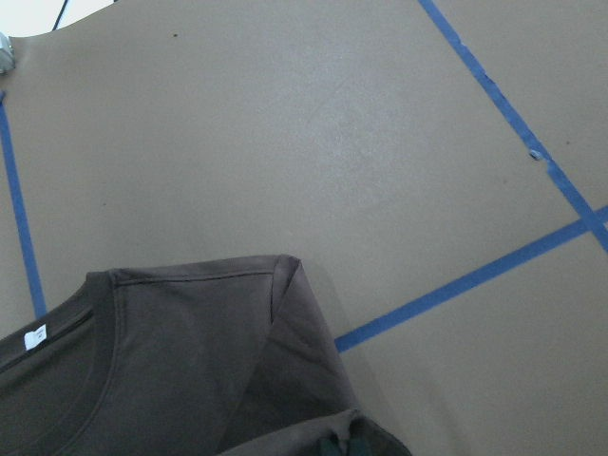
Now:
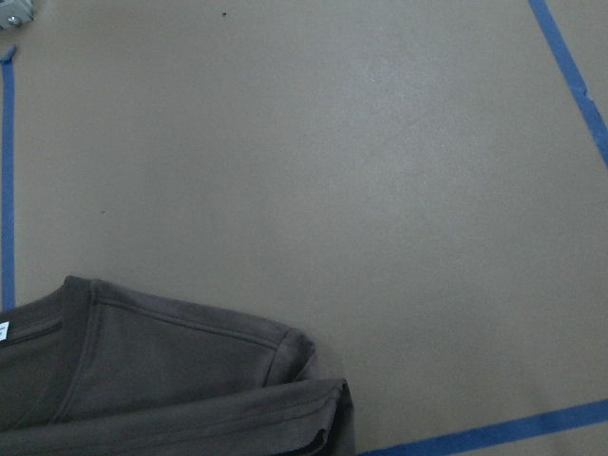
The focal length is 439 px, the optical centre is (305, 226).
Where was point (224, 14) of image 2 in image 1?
[175, 35]
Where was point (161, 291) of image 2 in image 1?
[168, 258]
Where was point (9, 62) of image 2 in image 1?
[1, 104]
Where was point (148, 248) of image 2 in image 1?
[151, 227]
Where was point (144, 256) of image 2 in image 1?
[149, 234]
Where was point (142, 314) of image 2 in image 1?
[156, 279]
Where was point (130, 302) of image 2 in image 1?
[144, 272]
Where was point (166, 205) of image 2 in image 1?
[159, 191]
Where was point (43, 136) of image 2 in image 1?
[41, 159]
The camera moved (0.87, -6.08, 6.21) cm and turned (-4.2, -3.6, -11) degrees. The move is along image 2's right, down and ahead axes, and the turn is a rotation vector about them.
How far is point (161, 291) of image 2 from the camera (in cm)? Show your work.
Match in image 1: (168, 258)
Lens distortion: small
With the camera's turn undone = (168, 258) rotated by (4.2, 3.6, 11) degrees = (197, 202)
Parallax in y = 202 - 291 = -89 px
Pixels from centre = 202 - 226 = -24 px
Depth = (focal length * move down - pixels from centre * move ahead) / parallax = (439 * (-6.08) - (-24) * 6.21) / (-89) = (-2669.12 - (-149.04)) / (-89) = -2520.08 / (-89) = 28.3 cm
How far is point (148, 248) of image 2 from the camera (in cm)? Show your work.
Match in image 1: (151, 227)
Lens distortion: small
With the camera's turn undone = (151, 227) rotated by (4.2, 3.6, 11) degrees = (186, 169)
Parallax in y = 169 - 248 = -79 px
Pixels from centre = 169 - 226 = -57 px
Depth = (focal length * move down - pixels from centre * move ahead) / parallax = (439 * (-6.08) - (-57) * 6.21) / (-79) = (-2669.12 - (-353.97)) / (-79) = -2315.15 / (-79) = 29.3 cm
